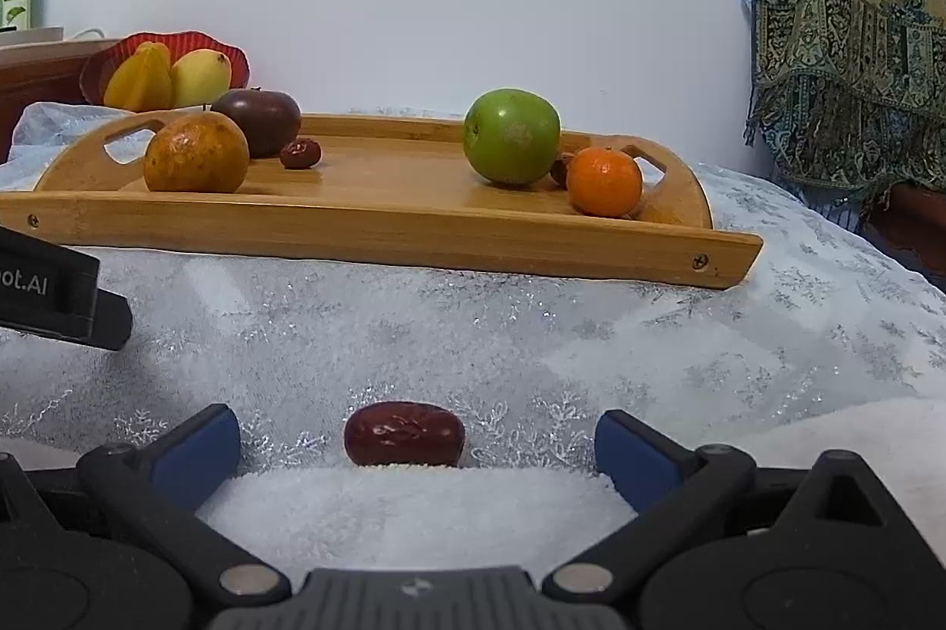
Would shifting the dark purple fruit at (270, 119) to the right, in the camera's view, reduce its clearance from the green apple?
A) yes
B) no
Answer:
A)
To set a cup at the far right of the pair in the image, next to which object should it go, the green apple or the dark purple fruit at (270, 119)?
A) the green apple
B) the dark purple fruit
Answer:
A)
